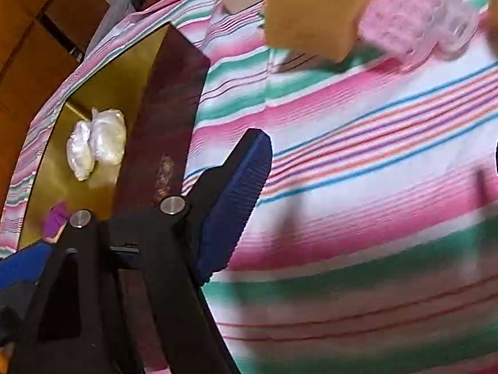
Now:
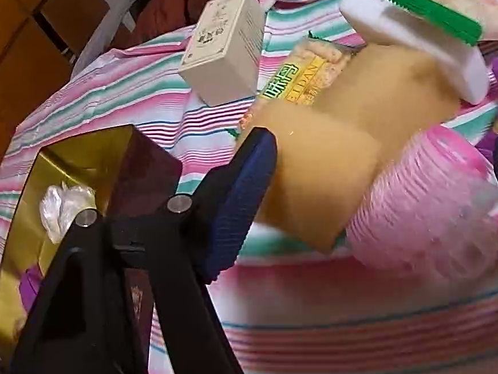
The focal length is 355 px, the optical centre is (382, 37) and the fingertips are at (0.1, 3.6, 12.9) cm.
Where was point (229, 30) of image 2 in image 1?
out of view
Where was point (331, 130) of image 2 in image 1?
out of view
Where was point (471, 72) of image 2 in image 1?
out of view
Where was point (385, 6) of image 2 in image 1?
out of view
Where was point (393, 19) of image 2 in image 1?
out of view
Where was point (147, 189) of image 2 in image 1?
[177, 92]
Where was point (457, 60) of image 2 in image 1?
out of view
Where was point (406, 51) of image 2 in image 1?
out of view
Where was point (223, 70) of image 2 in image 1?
out of view
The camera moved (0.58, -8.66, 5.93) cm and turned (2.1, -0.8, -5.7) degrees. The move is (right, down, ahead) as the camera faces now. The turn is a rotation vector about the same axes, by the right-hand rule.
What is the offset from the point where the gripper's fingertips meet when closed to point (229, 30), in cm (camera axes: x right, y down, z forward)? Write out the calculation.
Same point in image 1: out of view, so can't triangulate
Depth ≈ 26.7 cm
Right of the camera ≈ -12.4 cm
Down from the camera ≈ -0.6 cm
Offset = (right, down, depth) − fingertips = (-12.4, -0.6, 26.7) − (0.1, 3.6, 12.9) = (-12.5, -4.2, 13.8) cm
Would the fingertips close on that exact spot? no
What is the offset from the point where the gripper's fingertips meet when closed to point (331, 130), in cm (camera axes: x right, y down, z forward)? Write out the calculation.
Same point in image 1: out of view, so can't triangulate
Depth ≈ 14.2 cm
Right of the camera = (x − centre x) × depth / focal length = (331 − 382) × 14.2 / 355 = -2.0 cm
Down from the camera = (y − centre y) × depth / focal length = (130 − 37) × 14.2 / 355 = 3.7 cm
Offset = (right, down, depth) − fingertips = (-2.0, 3.7, 14.2) − (0.1, 3.6, 12.9) = (-2.1, 0.1, 1.3) cm
Would the fingertips close on that exact spot? maybe
